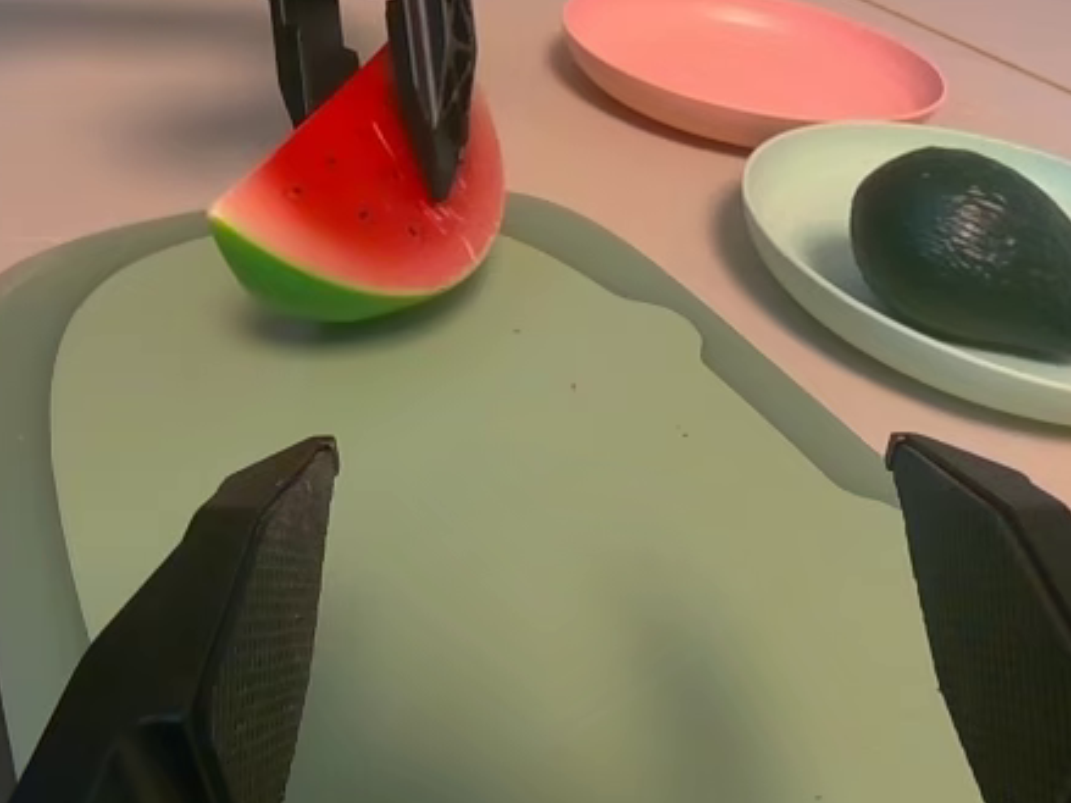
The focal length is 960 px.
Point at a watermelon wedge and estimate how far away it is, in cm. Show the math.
Position in the image: (335, 235)
Edges: (303, 125), (449, 286)
Size in the image = √((449 - 303)² + (286 - 125)²) = 217 px
Real size ≈ 6.1 cm
Distance = focal length · real size / size in the image = 960 · 6.1 / 217 = 27.0 cm
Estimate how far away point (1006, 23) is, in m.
0.684
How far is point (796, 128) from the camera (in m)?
0.411
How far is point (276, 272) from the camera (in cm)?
24.6
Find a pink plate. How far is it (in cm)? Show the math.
Position in the image: (725, 64)
Edges: (567, 32), (938, 107)
Size in the image = √((938 - 567)² + (107 - 32)²) = 379 px
Real size ≈ 18.5 cm
Distance = focal length · real size / size in the image = 960 · 18.5 / 379 = 46.9 cm
